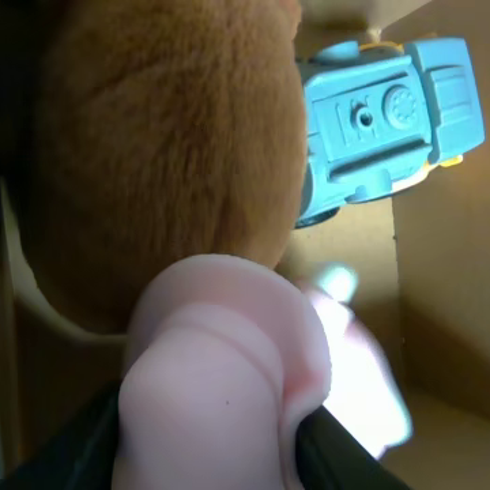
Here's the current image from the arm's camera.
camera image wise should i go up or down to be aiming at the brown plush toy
Up.
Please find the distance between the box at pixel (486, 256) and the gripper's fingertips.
Roughly 14.4 cm.
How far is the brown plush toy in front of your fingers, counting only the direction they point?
Roughly 2.0 cm.
